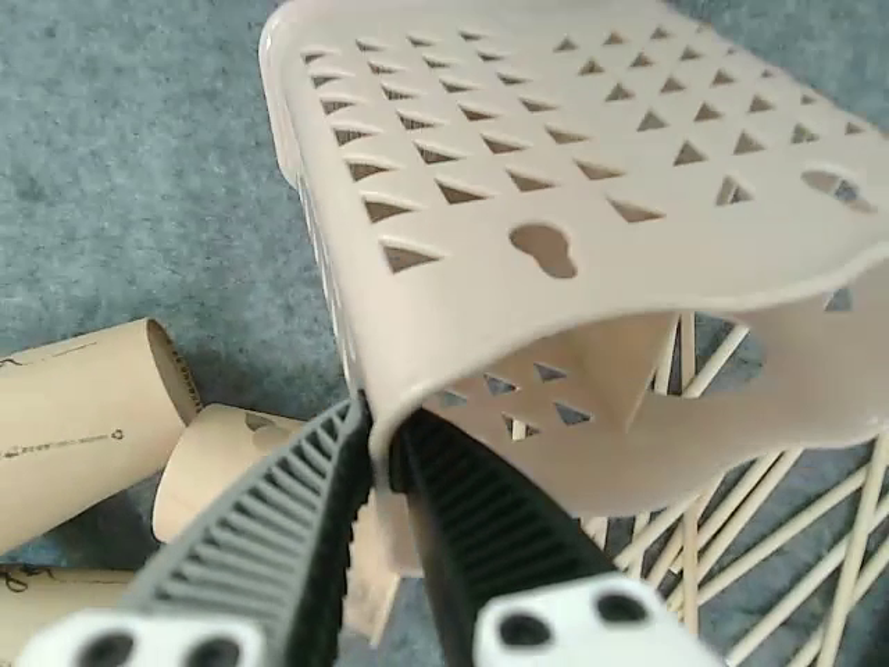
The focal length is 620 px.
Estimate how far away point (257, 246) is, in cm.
26.1
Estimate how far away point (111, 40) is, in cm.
25.9
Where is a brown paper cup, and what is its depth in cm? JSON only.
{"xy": [97, 406], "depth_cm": 20.3}
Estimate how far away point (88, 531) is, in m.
0.253
